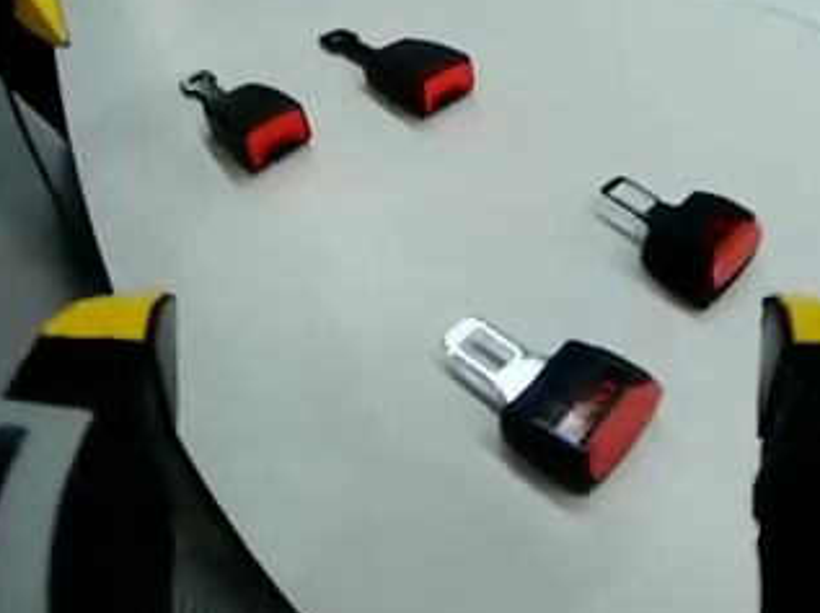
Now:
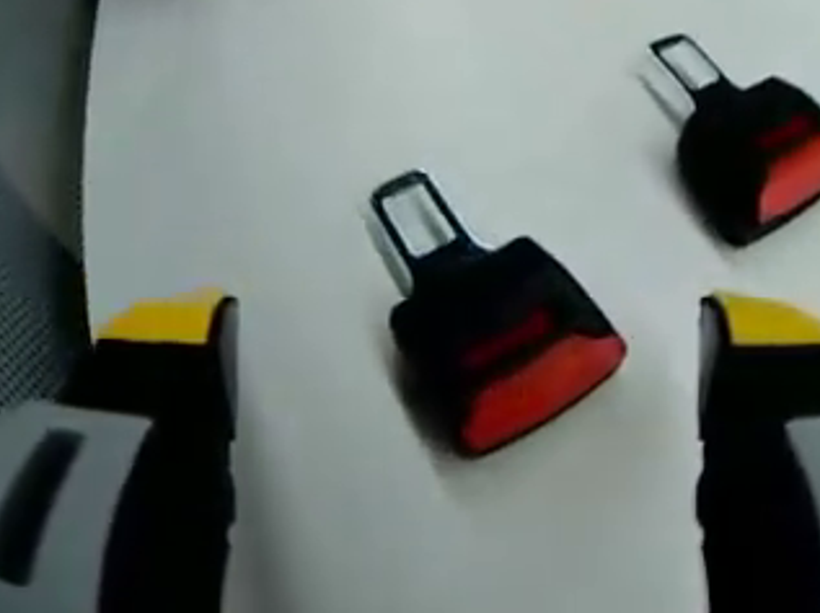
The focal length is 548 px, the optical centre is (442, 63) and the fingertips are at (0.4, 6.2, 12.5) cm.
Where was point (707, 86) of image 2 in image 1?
[649, 210]
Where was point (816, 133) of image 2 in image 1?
[736, 222]
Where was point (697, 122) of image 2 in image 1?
[652, 237]
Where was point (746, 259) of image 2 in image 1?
[710, 317]
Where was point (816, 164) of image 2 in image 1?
[741, 242]
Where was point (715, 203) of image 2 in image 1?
[678, 285]
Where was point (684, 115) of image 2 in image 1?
[640, 235]
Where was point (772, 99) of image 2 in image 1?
[698, 207]
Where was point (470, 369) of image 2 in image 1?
[569, 433]
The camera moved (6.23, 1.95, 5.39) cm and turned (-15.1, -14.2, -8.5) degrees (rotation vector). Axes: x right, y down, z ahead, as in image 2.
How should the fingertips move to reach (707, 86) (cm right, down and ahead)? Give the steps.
Match in image 1: (649, 210)
Lens distortion: significant, but it mostly cancels in the depth
With the camera's turn undone = (649, 210) rotated by (15.1, 14.2, 8.5) degrees = (793, 113)
Parallax in x = 793 - 707 = 86 px
Pixels from centre = 793 - 442 = 351 px
Depth = (focal length * move right - pixels from centre * move ahead) / parallax = (548 * 6.23 - 351 * 5.39) / 86 = (3414.04 - 1891.89) / 86 = 1522.15 / 86 = 17.7 cm
Right of the camera ≈ 9.3 cm
Down from the camera ≈ 0.8 cm
Offset = (right, down, depth) - fingertips = (9.3, 0.8, 17.7) - (0.4, 6.2, 12.5) = (8.9, -5.4, 5.2) cm
Would closing now pinch that exact spot? no
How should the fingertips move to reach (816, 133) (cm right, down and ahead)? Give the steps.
Match in image 1: (736, 222)
Lens distortion: too large to triangulate
Depth ≈ 14.2 cm
Right of the camera ≈ 11.7 cm
Down from the camera ≈ 2.2 cm
Offset = (right, down, depth) - fingertips = (11.7, 2.2, 14.2) - (0.4, 6.2, 12.5) = (11.3, -4.0, 1.7) cm
Would closing now pinch that exact spot? no
